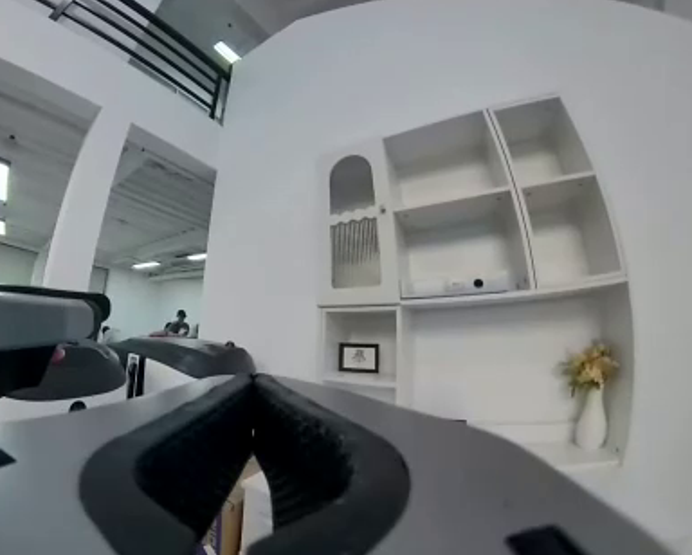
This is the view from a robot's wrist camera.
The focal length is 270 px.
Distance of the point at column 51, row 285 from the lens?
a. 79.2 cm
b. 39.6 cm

a

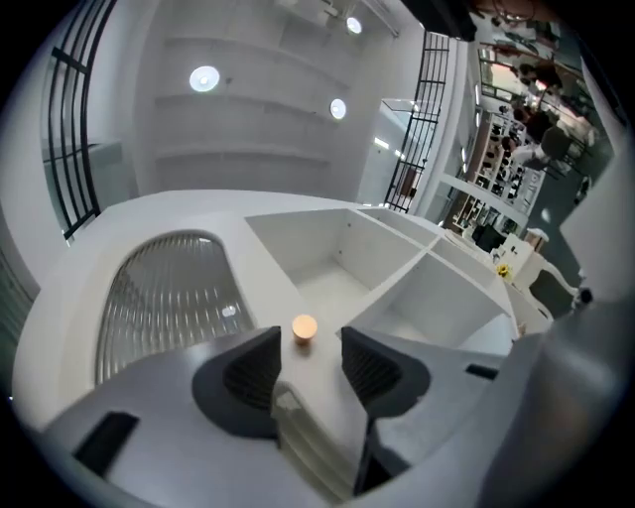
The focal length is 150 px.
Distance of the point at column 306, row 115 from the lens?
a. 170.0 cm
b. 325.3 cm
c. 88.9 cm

b

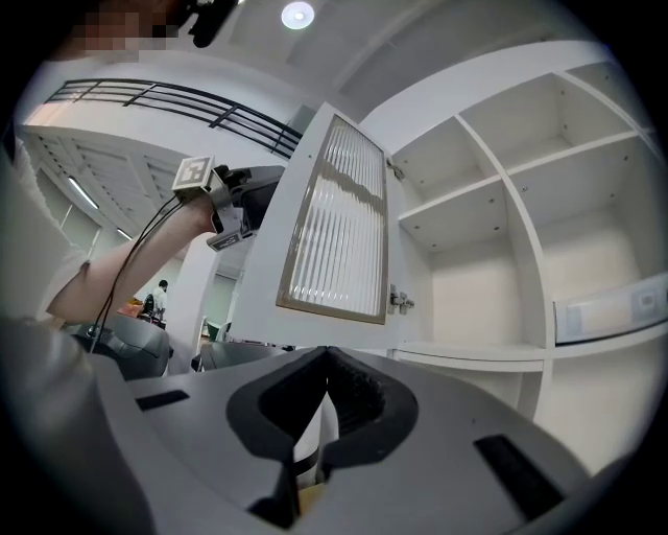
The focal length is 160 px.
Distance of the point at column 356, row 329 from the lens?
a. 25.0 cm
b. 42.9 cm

a

